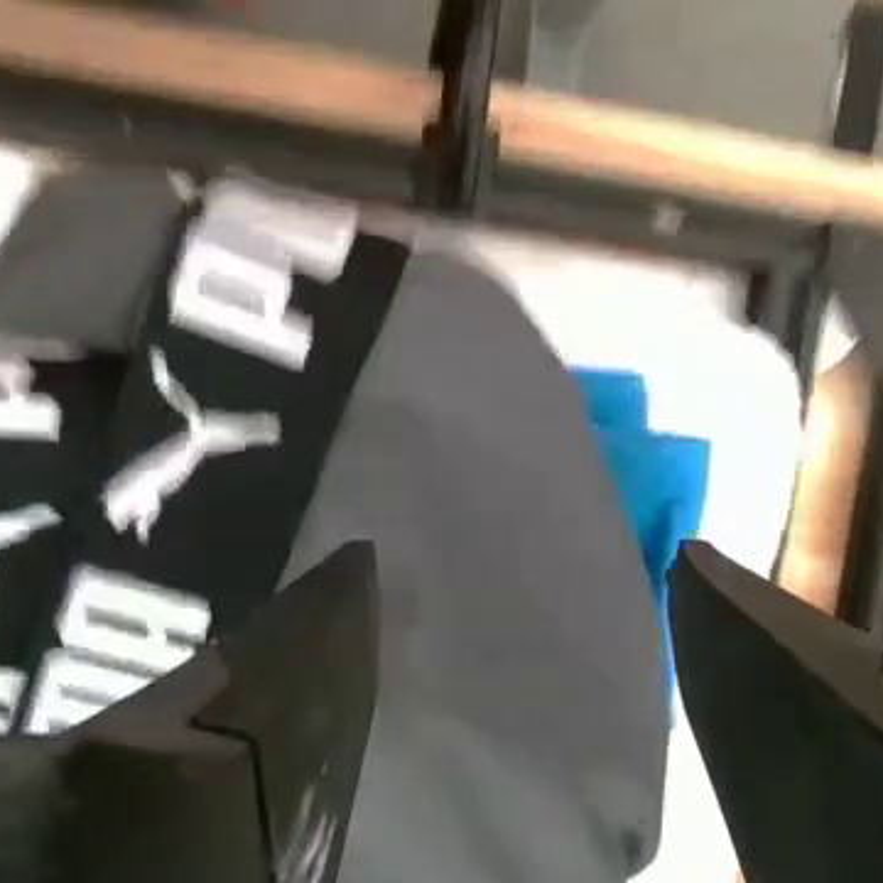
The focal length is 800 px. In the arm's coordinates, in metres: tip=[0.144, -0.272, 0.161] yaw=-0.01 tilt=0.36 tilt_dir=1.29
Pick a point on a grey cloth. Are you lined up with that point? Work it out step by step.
Grey cloth: at (521, 555)
Spot straight below the gripper: (456, 521)
Gap right in the picture ≈ 0.015 m
Gap up in the picture ≈ -0.008 m
Picture right, in the arm's axes = (cos(yaw), sin(yaw)) = (cos(-0.01), sin(-0.01)) = (1.000, -0.010)
Picture up, in the arm's axes = (-sin(yaw), cos(yaw)) = (0.010, 1.000)
Move = gap right × picture right + gap up × picture up = 0.015 × (1.000, -0.010) + (-0.008) × (0.010, 1.000) = (0.015, -0.008) m
Goal = tip + move = (0.144, -0.272) + (0.015, -0.008) = (0.159, -0.280) m
Distance to move = √(0.015² + (-0.008)²) = 0.017 m
Lined up (within 0.02 m)? 0.017 < 0.02, so yes
